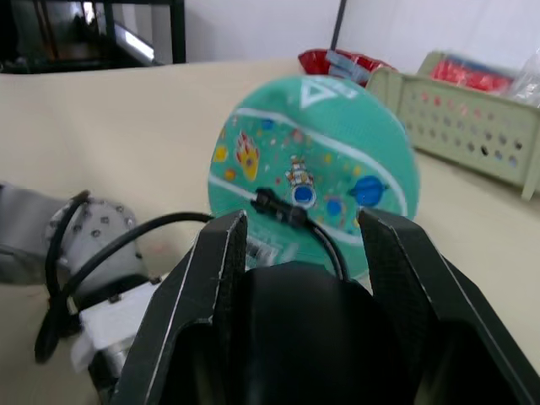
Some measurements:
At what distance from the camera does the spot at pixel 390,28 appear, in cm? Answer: Seen from the camera, the spot at pixel 390,28 lies at a depth of 87.6 centimetres.
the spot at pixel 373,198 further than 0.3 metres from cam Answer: no
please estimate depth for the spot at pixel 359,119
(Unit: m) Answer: The z-distance from the camera to the spot at pixel 359,119 is 0.216 metres.
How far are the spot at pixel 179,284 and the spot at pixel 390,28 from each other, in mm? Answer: Taking depth into account, the spot at pixel 179,284 and the spot at pixel 390,28 are 1003 millimetres apart.
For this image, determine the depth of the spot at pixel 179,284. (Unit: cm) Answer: In this image, the depth of the spot at pixel 179,284 is roughly 6.3 centimetres.
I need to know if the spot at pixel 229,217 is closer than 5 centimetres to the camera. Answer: no
